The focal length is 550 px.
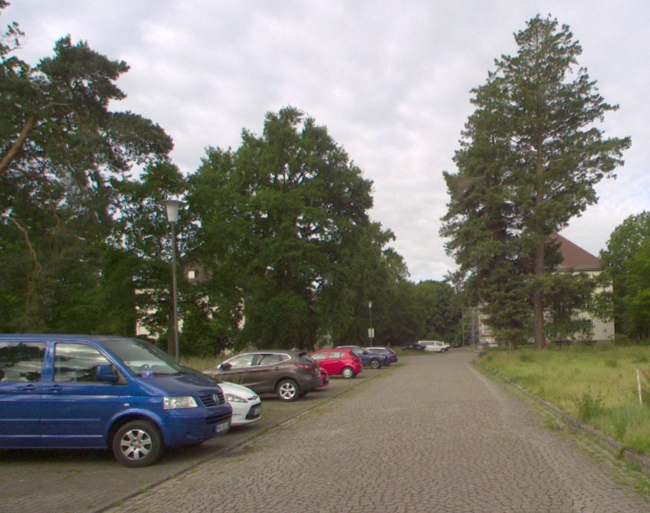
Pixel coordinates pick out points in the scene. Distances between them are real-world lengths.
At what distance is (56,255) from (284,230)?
2336cm

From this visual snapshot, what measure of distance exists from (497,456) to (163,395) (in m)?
4.90

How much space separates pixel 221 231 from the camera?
49.0 m

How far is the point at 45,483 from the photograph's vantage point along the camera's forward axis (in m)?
7.76

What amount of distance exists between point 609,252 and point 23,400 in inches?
2919

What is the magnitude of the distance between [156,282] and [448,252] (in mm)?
25917

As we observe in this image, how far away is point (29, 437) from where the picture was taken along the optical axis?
29.0 feet

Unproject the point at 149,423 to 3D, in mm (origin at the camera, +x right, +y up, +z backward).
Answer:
(-2457, -2439, -8555)

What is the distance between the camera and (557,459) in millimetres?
6390

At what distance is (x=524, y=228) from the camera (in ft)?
175

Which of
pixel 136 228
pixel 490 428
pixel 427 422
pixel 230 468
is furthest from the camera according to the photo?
pixel 136 228

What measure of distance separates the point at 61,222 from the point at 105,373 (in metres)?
31.7

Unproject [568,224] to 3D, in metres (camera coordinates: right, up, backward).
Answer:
(21.30, 3.00, -45.87)

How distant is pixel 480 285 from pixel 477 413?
39094 mm

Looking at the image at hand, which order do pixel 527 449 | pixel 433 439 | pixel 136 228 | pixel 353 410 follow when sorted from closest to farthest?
pixel 527 449
pixel 433 439
pixel 353 410
pixel 136 228

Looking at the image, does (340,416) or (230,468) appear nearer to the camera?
(230,468)

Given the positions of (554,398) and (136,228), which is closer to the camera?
(554,398)

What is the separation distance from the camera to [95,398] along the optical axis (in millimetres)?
8702

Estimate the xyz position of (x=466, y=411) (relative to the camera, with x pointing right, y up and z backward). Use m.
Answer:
(3.08, -3.31, -11.38)

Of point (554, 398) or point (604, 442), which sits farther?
point (554, 398)

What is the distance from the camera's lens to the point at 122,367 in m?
8.83

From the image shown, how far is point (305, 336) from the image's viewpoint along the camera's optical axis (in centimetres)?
7699

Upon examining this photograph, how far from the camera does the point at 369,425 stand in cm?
1053
